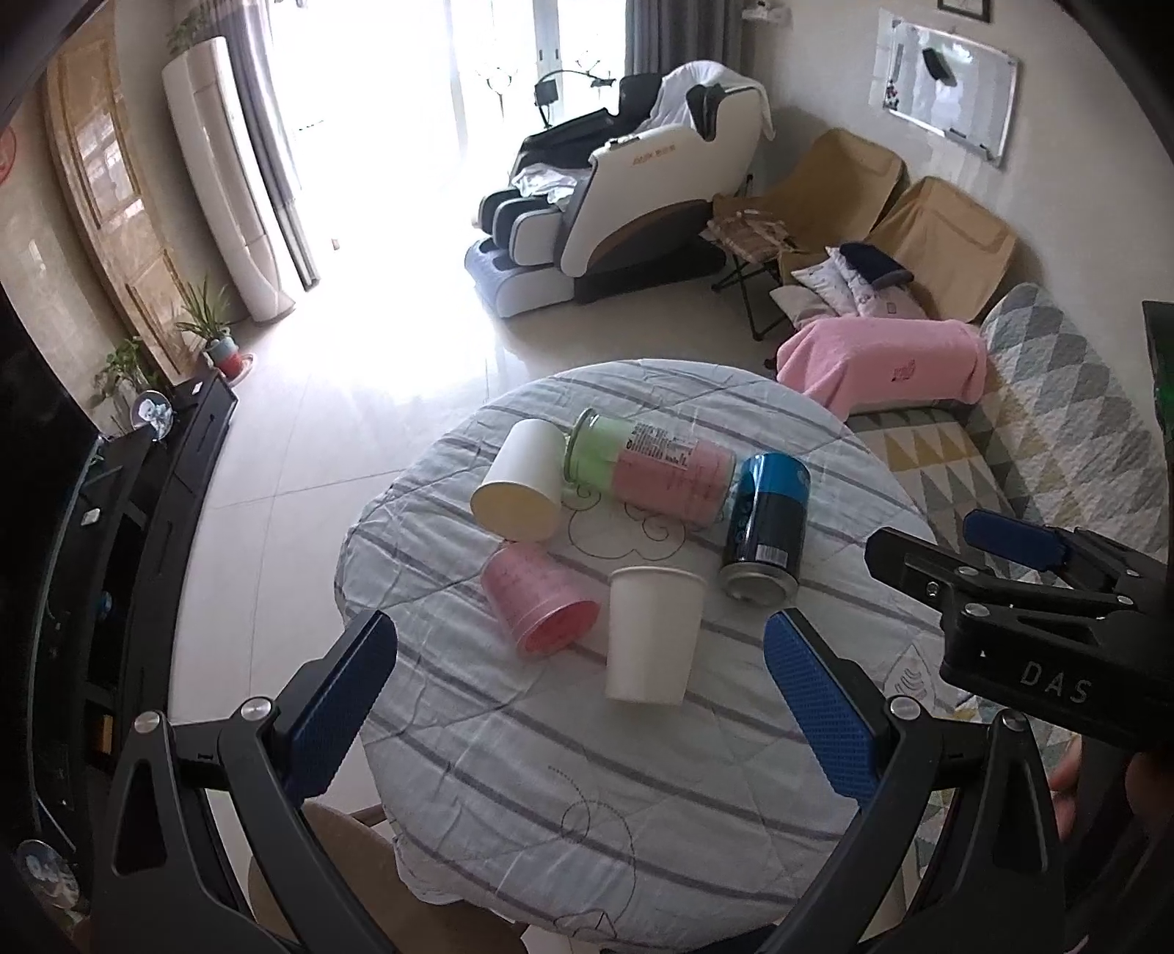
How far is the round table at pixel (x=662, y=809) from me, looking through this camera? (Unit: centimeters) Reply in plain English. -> Along the camera's viewing axis, the round table at pixel (x=662, y=809) is 24.5 cm out.
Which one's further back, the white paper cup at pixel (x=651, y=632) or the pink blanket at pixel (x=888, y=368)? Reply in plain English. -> Depth comparison of the white paper cup at pixel (x=651, y=632) and the pink blanket at pixel (x=888, y=368): the farther is the pink blanket.
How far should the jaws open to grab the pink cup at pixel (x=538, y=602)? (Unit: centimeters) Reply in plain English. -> The physical width of the pink cup at pixel (x=538, y=602) comes out to 6.0 cm.
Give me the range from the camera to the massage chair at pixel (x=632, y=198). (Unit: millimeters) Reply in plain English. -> In camera coordinates, the massage chair at pixel (x=632, y=198) has a depth of 1408 mm.
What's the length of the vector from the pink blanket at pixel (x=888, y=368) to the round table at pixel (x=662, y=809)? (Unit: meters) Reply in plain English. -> A string stretched from the pink blanket at pixel (x=888, y=368) to the round table at pixel (x=662, y=809) would measure 0.939 m.
